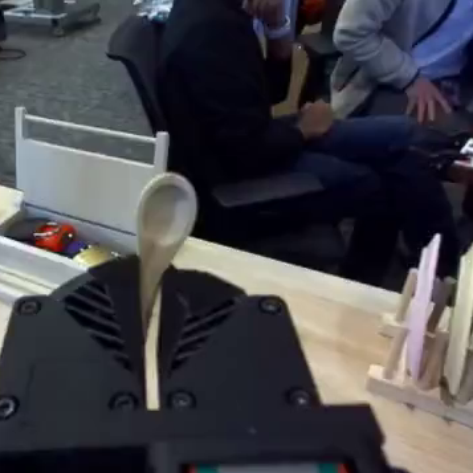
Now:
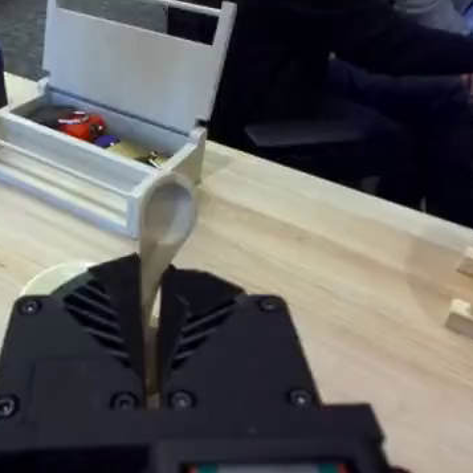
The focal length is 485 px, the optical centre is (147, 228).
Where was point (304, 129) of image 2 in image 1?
[267, 185]
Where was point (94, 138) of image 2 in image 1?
[65, 247]
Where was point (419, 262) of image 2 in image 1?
[347, 331]
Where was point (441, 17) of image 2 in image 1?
[386, 62]
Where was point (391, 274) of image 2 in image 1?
[323, 345]
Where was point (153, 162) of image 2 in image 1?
hidden
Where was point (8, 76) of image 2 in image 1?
out of view
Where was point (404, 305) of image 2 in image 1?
[334, 373]
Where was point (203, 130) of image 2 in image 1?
hidden
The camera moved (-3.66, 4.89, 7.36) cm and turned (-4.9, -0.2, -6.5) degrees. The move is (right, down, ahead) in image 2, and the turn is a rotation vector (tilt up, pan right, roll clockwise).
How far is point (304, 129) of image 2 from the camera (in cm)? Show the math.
Match in image 1: (267, 185)
Lens distortion: small
Corrected for the turn = (267, 185) rotated by (4.9, 0.2, 6.5) degrees = (277, 157)
Parallax in y = 157 - 129 = 28 px
Pixels from centre = 157 - 228 = -71 px
Depth = (focal length × move down - pixels from centre × move ahead) / parallax = (485 × 4.89 - (-71) × 7.36) / 28 = (2371.65 - (-522.56)) / 28 = 2894.21 / 28 = 103.4 cm
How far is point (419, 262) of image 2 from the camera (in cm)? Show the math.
Match in image 1: (347, 331)
Lens distortion: small
Corrected for the turn = (347, 331) rotated by (4.9, 0.2, 6.5) degrees = (335, 310)
Parallax in x = 335 - 419 = -84 px
Pixels from centre = 335 - 147 = 188 px
Depth = (focal length × move right - pixels from centre × move ahead) / parallax = (485 × (-3.66) - 188 × 7.36) / (-84) = (-1775.1 - 1383.68) / (-84) = -3158.78 / (-84) = 37.6 cm
